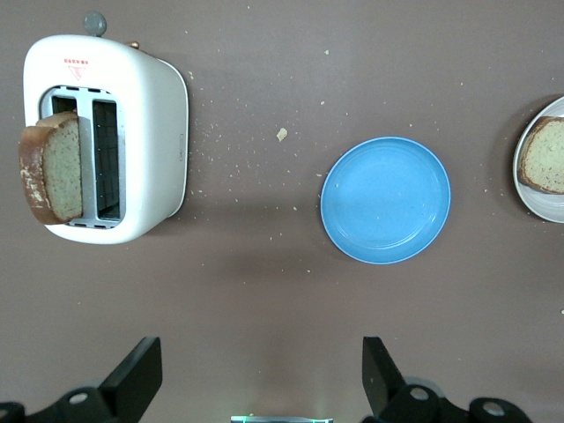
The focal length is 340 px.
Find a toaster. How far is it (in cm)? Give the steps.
Location: (128, 96)
Edges: (105, 39), (105, 243)
Span in pixels = 243 - 39 = 204 px
Actual span: about 21.6 cm
Distance from the camera = focal length * actual span / span in pixels = 340 * 21.6 / 204 = 36.0 cm
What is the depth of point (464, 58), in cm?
48.8
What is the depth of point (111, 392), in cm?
11.3
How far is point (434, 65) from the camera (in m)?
0.49
